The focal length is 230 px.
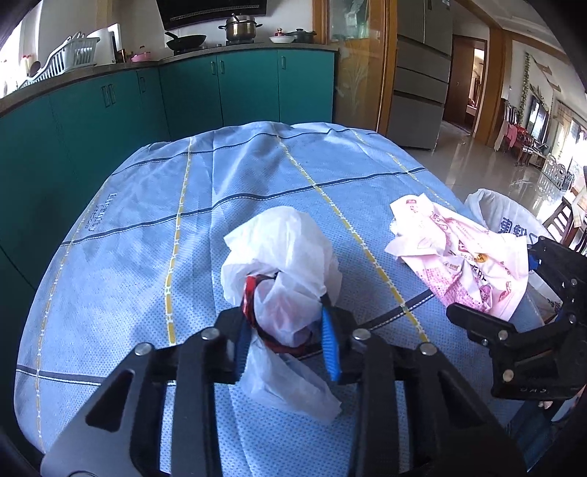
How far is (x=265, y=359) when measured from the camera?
0.293ft

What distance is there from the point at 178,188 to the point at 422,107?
199.2 cm

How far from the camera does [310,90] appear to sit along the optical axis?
4.607 ft

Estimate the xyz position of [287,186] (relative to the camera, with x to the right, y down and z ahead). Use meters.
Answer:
(0.003, -0.055, 0.250)

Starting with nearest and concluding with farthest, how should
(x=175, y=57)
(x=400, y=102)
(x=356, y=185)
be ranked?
(x=356, y=185) → (x=175, y=57) → (x=400, y=102)

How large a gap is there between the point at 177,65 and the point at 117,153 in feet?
2.860

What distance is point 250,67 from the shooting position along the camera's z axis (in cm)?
121.6

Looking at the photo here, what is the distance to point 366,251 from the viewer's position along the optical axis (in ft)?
0.581

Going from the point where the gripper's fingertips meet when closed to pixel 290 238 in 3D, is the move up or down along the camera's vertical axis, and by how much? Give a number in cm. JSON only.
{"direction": "up", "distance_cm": 3.4}

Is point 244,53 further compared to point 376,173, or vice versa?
point 244,53

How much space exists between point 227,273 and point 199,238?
0.091m

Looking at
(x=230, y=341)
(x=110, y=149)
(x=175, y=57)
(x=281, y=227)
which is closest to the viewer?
(x=230, y=341)

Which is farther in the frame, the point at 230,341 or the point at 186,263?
the point at 186,263

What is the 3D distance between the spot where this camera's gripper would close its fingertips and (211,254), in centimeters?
7.7

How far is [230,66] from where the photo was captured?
1186 millimetres

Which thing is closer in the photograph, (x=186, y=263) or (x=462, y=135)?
(x=186, y=263)

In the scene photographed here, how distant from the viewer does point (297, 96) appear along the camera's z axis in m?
1.426

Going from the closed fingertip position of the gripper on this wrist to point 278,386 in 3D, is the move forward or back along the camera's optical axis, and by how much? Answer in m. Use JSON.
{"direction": "back", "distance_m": 0.047}

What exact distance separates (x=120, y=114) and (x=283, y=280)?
1.139 metres

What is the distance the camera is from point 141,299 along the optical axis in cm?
14.0

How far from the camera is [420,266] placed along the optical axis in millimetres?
140

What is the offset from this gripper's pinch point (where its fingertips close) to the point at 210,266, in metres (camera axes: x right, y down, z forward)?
(-0.057, -0.011, 0.036)

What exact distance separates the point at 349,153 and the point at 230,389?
0.337m

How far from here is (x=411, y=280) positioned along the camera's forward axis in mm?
154

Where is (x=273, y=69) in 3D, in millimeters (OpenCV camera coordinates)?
(-80, -1151, 1255)

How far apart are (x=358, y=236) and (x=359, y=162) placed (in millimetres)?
159

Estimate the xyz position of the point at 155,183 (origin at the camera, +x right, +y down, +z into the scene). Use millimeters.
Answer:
(-180, -73, 271)
